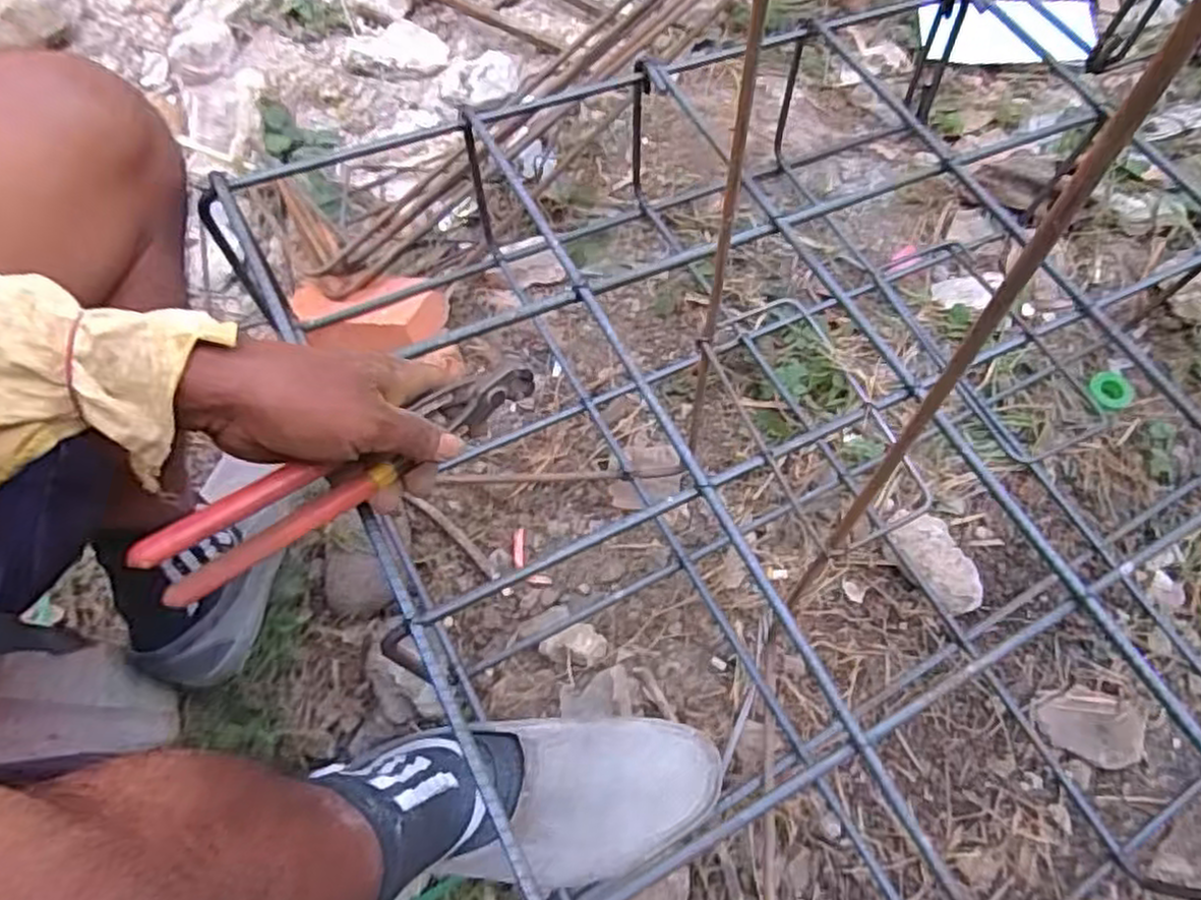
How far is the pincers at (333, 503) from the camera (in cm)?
41.1
